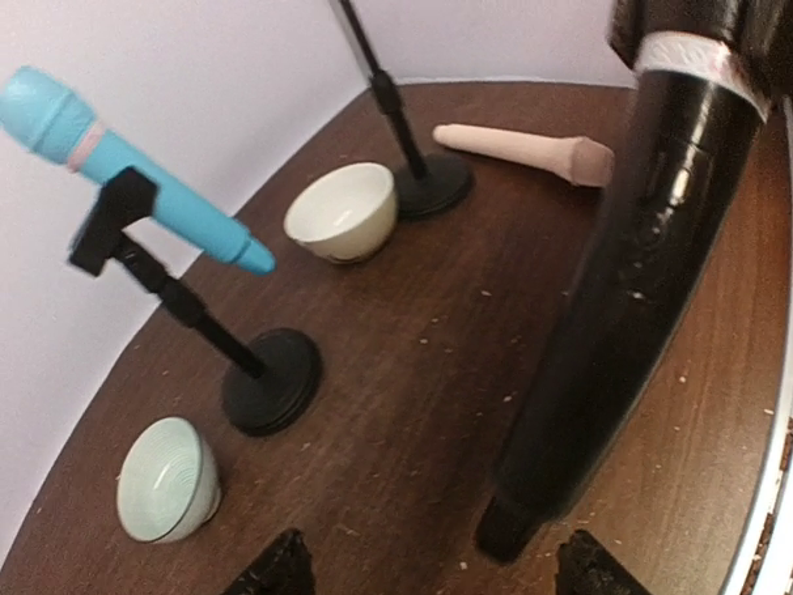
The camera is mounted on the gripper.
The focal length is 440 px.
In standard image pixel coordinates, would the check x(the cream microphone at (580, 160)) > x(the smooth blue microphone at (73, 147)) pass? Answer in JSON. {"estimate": "yes"}
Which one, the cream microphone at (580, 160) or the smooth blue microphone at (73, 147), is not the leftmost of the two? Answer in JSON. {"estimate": "the cream microphone"}
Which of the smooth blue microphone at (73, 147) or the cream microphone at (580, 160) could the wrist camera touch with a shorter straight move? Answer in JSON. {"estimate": "the smooth blue microphone"}
